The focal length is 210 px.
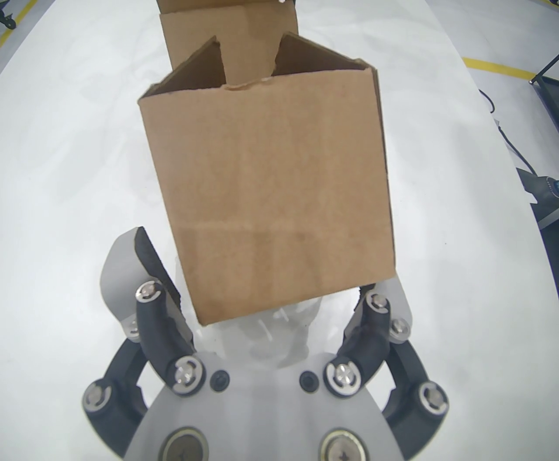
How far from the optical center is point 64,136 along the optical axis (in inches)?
7.05

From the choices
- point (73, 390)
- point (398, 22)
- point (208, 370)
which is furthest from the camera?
point (398, 22)

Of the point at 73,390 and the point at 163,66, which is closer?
the point at 73,390

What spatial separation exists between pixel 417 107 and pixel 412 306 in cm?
21.5

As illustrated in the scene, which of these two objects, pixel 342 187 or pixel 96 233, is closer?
pixel 342 187

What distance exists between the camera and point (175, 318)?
78mm

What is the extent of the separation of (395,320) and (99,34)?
0.400m

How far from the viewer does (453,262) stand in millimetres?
167

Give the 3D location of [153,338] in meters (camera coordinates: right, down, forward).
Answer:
(-0.036, 0.033, 0.065)

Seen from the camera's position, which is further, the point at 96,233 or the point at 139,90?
the point at 139,90

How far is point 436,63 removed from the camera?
253mm

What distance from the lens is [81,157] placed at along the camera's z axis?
0.569 feet

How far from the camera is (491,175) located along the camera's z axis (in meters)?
0.201

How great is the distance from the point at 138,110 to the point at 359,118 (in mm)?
213

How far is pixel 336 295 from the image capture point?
0.153 meters

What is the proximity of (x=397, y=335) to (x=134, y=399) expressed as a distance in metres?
0.098

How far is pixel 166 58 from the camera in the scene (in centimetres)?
21.6

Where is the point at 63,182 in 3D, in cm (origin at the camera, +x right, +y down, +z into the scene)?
(-17.1, -4.4, 16.5)

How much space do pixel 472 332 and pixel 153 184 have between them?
279mm

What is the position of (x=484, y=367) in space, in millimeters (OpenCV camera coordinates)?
(165, 101, 142)

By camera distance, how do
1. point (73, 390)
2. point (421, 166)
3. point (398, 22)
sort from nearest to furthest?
1. point (73, 390)
2. point (421, 166)
3. point (398, 22)

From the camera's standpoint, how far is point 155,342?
0.065 meters

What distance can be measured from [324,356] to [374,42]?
0.366 meters
